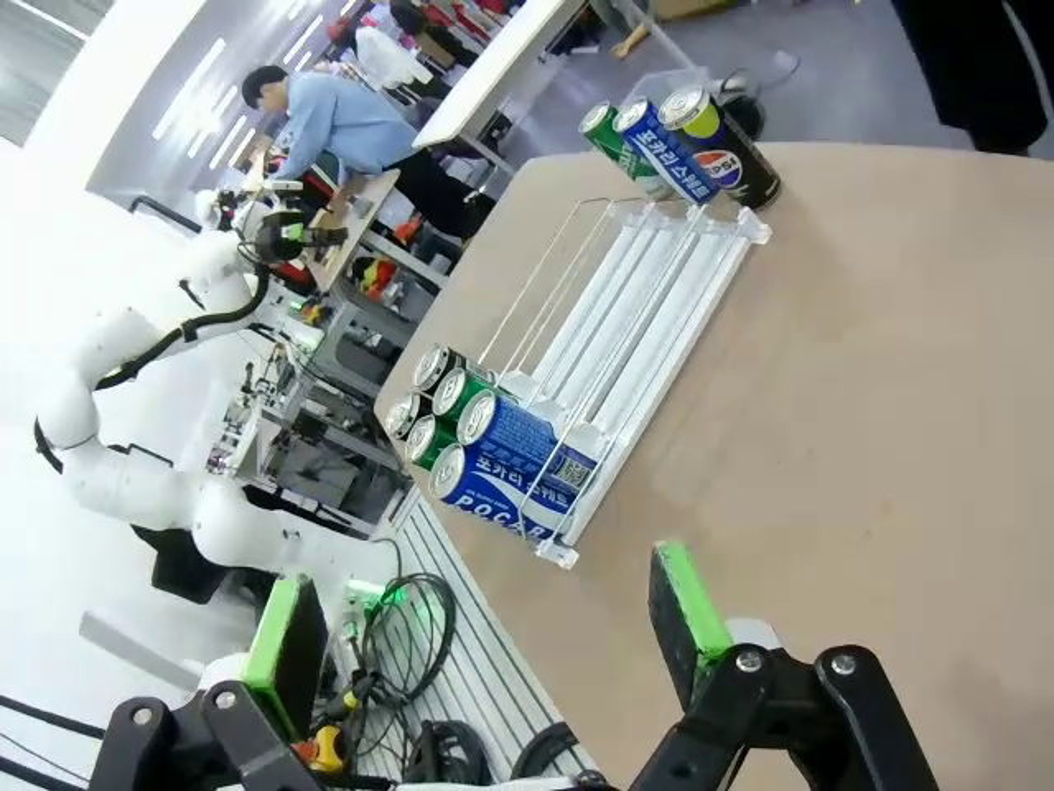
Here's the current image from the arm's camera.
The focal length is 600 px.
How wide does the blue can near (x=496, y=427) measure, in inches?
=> 2.0 in
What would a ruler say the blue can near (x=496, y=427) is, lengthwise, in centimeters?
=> 12.9 cm
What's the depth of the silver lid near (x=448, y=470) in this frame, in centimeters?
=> 51.1 cm
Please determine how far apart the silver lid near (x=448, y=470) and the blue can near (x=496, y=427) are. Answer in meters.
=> 0.058 m
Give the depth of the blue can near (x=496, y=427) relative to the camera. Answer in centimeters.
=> 49.6 cm
